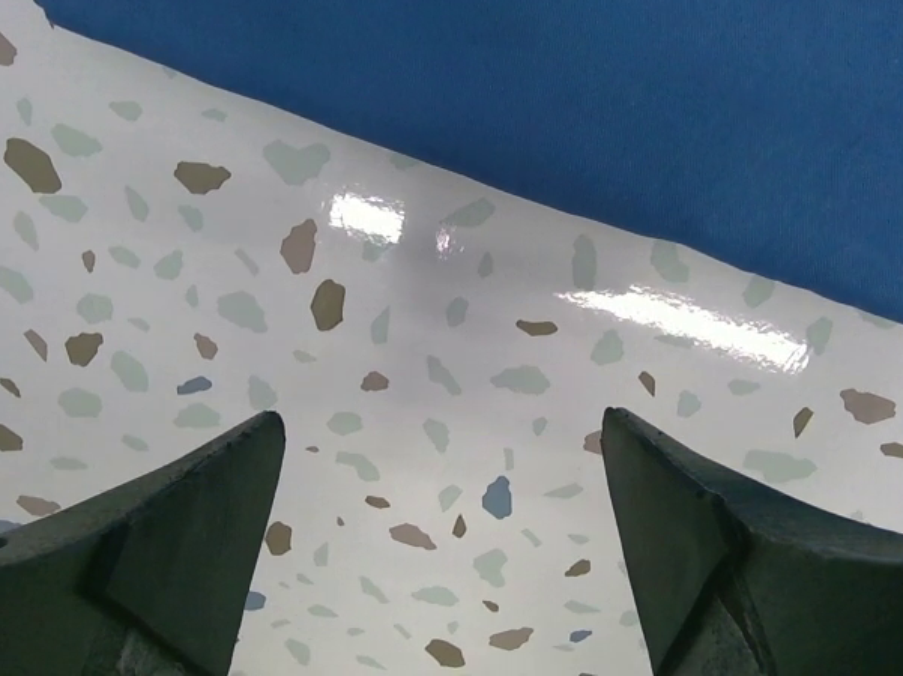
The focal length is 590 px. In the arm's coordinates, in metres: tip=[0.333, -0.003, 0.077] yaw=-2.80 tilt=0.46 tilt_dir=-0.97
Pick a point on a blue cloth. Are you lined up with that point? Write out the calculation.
Blue cloth: pixel (741, 108)
Spot straight below the gripper: (473, 319)
Error right in the picture ≈ 0.077 m
Error up in the picture ≈ 0.072 m
Picture right, in the arm's axes = (cos(yaw), sin(yaw)) = (cos(-2.80), sin(-2.80)) = (-0.942, -0.335)
Picture up, in the arm's axes = (-sin(yaw), cos(yaw)) = (0.335, -0.942)
Move = error right × picture right + error up × picture up = 0.077 × (-0.942, -0.335) + 0.072 × (0.335, -0.942) = (-0.048, -0.094) m
Target = tip + move = (0.333, -0.003) + (-0.048, -0.094) = (0.285, -0.097) m
Length of the move = √((-0.048)² + (-0.094)²) = 0.106 m
Lined up (within 0.02 m)? 0.106 ≥ 0.02, so no
